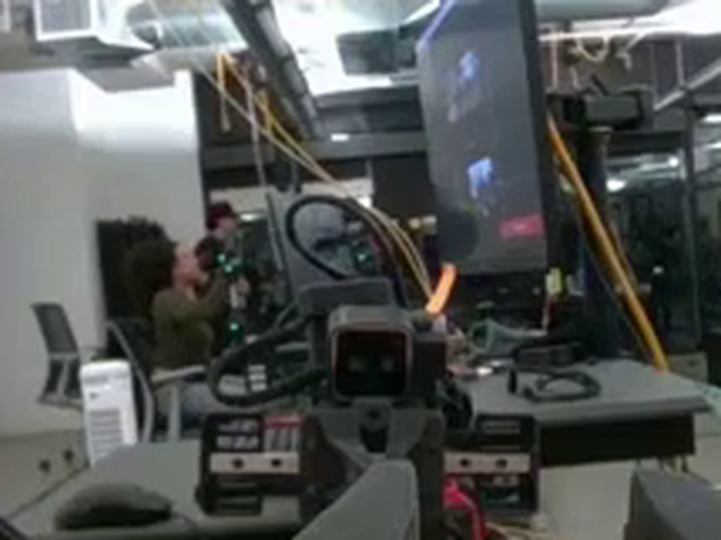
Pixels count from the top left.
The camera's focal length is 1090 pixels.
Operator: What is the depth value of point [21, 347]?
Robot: Approx. 5.22 meters
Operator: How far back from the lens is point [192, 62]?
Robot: Approx. 5.20 meters
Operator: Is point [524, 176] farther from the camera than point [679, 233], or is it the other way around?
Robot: Point [679, 233]
